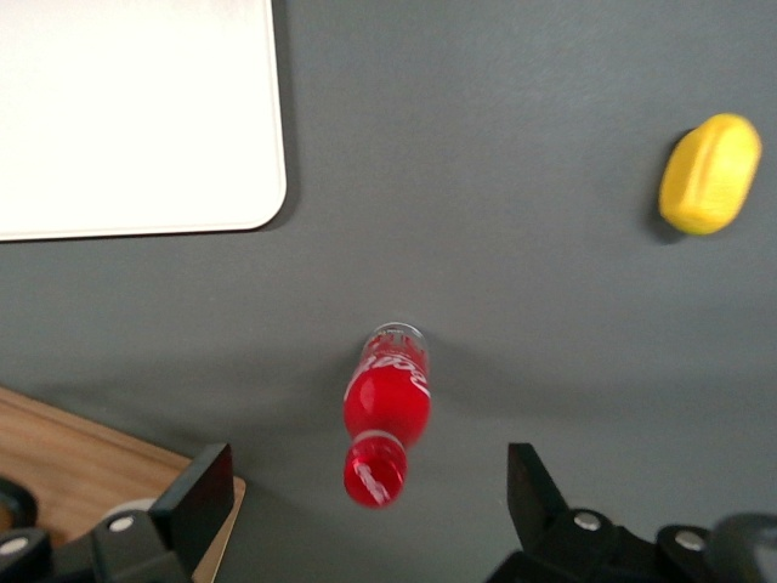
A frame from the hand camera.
Query: Looking at the picture, what's the actual width of the cap near (376, 462)?
Options: 3cm | 1cm
Result: 3cm
